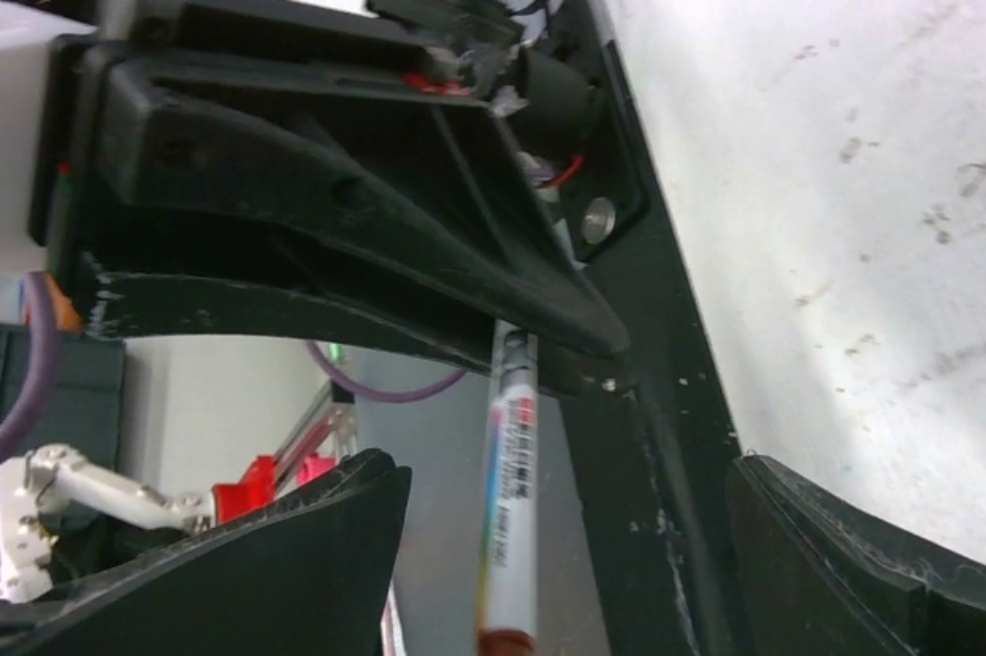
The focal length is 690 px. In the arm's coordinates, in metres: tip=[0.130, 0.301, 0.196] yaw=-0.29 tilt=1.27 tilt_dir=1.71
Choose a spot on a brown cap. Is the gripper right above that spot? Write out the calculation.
Brown cap: pixel (501, 645)
Where the gripper would land: (564, 463)
Error right in the image ≈ 0.015 m, after correcting for the viewing angle (in raw pixels, the point is left of the landing spot)
Error up in the image ≈ -0.032 m
Image right, in the arm's axes = (cos(yaw), sin(yaw)) = (cos(-0.29), sin(-0.29)) = (0.958, -0.286)
Image up, in the arm's axes = (-sin(yaw), cos(yaw)) = (0.286, 0.958)
Move = error right × image right + error up × image up = 0.015 × (0.958, -0.286) + (-0.032) × (0.286, 0.958) = (0.005, -0.035) m
Target = tip + move = (0.130, 0.301) + (0.005, -0.035) = (0.135, 0.266) m
Length of the move = √(0.005² + (-0.035)²) = 0.035 m
Lined up (within 0.02 m)? 0.035 ≥ 0.02, so no
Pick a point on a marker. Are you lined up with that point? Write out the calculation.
Marker: pixel (506, 590)
Where the gripper would land: (564, 463)
Error right in the image ≈ 0.012 m, after correcting for the viewing angle (in raw pixels, the point is left of the landing spot)
Error up in the image ≈ -0.023 m
Image right, in the arm's axes = (cos(yaw), sin(yaw)) = (cos(-0.29), sin(-0.29)) = (0.958, -0.286)
Image up, in the arm's axes = (-sin(yaw), cos(yaw)) = (0.286, 0.958)
Move = error right × image right + error up × image up = 0.012 × (0.958, -0.286) + (-0.023) × (0.286, 0.958) = (0.005, -0.025) m
Target = tip + move = (0.130, 0.301) + (0.005, -0.025) = (0.135, 0.276) m
Length of the move = √(0.005² + (-0.025)²) = 0.025 m
Lined up (within 0.02 m)? 0.025 ≥ 0.02, so no
